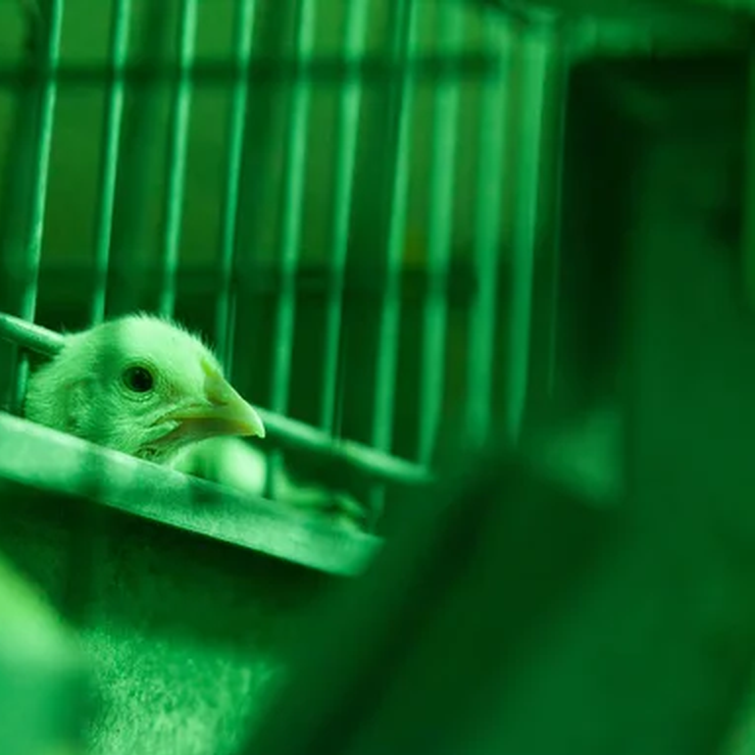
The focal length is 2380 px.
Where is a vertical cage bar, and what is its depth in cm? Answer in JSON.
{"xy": [489, 238], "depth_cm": 126.4}
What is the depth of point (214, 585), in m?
1.000
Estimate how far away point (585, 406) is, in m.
0.663
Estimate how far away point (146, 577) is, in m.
0.965
